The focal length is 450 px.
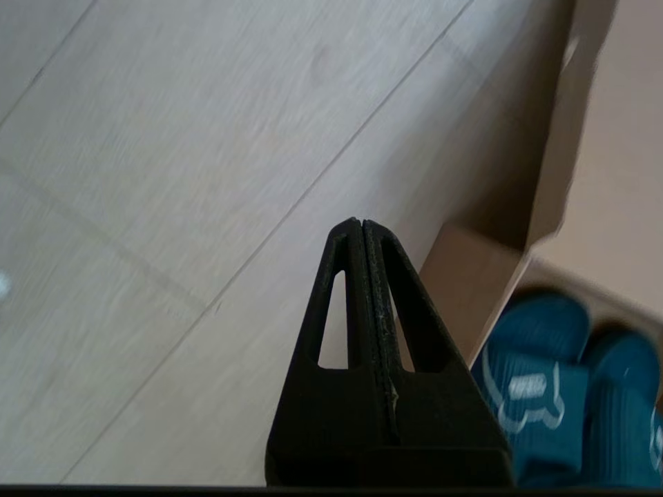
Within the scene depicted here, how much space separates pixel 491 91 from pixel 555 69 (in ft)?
0.18

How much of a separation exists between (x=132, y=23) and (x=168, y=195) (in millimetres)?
123

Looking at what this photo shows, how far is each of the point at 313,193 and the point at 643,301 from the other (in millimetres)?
238

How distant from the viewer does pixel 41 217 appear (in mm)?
343

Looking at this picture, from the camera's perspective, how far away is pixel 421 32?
0.34 m

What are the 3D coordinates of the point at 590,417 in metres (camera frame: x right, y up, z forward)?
(0.227, -0.149, 0.395)

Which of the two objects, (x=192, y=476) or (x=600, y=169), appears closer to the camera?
(x=600, y=169)

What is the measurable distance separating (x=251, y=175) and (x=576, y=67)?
0.23m

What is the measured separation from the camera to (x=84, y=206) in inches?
13.55

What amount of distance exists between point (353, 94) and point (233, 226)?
0.14 meters

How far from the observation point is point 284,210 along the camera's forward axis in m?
0.36

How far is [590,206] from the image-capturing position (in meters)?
0.26

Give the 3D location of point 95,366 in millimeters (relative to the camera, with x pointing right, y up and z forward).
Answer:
(-206, -103, 383)

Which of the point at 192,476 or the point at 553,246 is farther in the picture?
the point at 192,476

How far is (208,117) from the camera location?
33.7 cm

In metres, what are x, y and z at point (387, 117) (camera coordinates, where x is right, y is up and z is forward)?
(0.043, 0.102, 0.351)

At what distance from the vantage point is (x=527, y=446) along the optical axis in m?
0.35

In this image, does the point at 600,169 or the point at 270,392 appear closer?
the point at 600,169

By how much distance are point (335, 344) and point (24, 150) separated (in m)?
0.29

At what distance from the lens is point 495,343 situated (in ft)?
1.29

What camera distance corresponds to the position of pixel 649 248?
281mm
